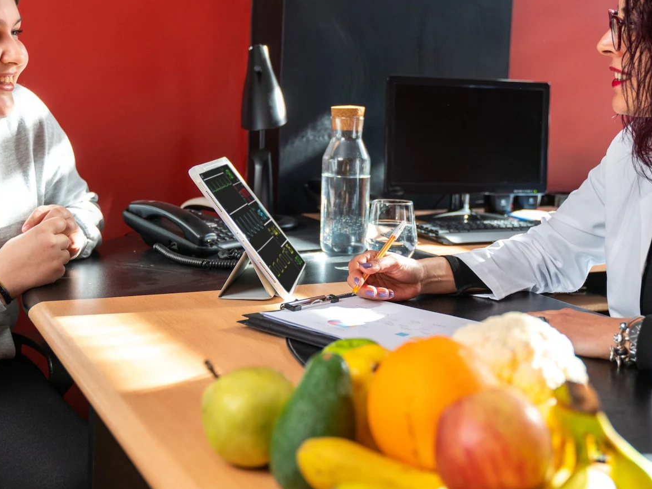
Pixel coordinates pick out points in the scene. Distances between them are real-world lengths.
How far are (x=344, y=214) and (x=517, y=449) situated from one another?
4.69 ft

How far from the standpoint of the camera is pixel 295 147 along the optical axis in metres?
2.55

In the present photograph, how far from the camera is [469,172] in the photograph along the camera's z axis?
2552 millimetres

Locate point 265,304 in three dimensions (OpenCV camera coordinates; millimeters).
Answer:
(-103, 101, 1378)

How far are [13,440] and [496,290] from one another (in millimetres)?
918

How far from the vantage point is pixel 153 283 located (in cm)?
154

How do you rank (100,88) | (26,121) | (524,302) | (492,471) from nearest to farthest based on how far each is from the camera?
1. (492,471)
2. (524,302)
3. (26,121)
4. (100,88)

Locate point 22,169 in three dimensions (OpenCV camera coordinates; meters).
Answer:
(-0.69, -0.17, 1.84)

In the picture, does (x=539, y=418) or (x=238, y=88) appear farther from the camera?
(x=238, y=88)

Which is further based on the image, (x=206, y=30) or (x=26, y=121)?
(x=206, y=30)

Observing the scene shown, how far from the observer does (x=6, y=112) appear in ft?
5.53

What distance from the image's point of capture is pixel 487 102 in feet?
8.40

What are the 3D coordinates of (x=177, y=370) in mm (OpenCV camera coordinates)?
(-185, 155, 1006)

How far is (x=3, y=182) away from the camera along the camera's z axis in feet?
5.76

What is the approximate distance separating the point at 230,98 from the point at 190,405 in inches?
76.2

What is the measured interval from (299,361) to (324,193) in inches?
37.1

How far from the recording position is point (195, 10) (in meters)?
2.55

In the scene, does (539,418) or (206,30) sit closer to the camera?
(539,418)

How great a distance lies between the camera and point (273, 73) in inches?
96.6

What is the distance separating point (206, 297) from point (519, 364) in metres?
0.88

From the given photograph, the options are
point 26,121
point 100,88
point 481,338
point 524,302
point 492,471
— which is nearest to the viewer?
point 492,471

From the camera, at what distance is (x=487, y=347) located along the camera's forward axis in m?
0.64

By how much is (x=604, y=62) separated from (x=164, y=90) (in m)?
1.70
